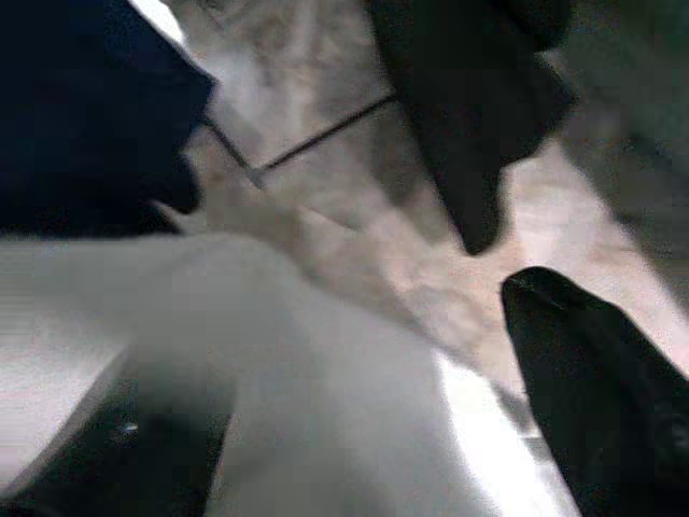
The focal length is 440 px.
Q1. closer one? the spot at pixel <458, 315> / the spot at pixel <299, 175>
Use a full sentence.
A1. Checking the spot at pixel <458, 315> against the spot at pixel <299, 175>, the one with less depth is the spot at pixel <458, 315>.

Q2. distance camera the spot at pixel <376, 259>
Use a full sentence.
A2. The spot at pixel <376, 259> is at a depth of 32.5 in.

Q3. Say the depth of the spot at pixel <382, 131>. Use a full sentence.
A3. The spot at pixel <382, 131> lies at roughly 35.7 in from the camera.

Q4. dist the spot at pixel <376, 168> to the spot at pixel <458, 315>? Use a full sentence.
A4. The spot at pixel <376, 168> and the spot at pixel <458, 315> are 13.4 in apart.

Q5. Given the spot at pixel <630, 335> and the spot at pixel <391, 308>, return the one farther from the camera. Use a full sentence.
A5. Given the spot at pixel <630, 335> and the spot at pixel <391, 308>, the farther one from the lens is the spot at pixel <391, 308>.

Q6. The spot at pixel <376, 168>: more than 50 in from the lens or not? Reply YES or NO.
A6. NO

